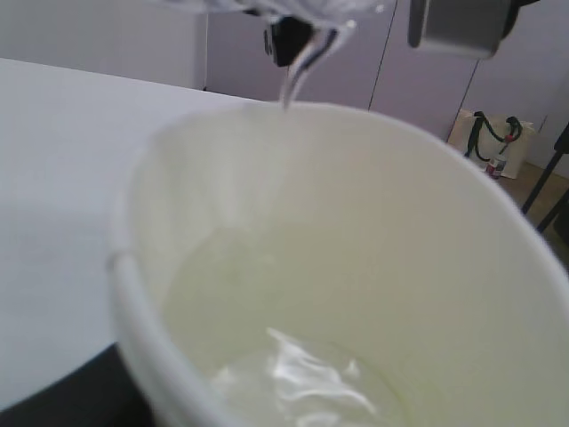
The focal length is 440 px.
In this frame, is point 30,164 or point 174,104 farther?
point 174,104

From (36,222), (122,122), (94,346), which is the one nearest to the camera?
(94,346)

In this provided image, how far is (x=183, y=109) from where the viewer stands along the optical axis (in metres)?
0.432

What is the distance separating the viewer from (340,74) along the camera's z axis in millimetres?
1763

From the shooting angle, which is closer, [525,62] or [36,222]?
[36,222]

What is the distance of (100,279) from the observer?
23.9cm

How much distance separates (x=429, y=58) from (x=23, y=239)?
5.697 ft

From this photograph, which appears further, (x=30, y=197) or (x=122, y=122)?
(x=122, y=122)

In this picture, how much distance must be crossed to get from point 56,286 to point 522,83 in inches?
78.67

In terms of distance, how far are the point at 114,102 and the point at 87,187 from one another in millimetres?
149

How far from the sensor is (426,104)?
1.839 m

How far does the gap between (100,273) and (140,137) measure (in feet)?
0.531

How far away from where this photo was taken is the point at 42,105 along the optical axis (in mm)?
400

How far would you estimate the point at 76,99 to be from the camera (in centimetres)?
42.0

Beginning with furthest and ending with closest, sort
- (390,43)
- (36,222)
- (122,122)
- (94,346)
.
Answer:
(390,43), (122,122), (36,222), (94,346)

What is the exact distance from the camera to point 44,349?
201 mm

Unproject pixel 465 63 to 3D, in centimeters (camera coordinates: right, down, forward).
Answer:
(71.5, -53.5, 174.3)

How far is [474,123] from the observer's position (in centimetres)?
187.3

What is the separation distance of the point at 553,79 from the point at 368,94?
2.492 ft

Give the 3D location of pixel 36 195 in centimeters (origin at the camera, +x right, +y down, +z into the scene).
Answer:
(-16.3, -0.2, 29.1)

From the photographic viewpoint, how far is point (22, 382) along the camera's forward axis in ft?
0.612

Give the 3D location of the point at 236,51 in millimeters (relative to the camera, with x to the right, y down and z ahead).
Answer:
(-186, -578, 1717)

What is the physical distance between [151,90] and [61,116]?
0.102m
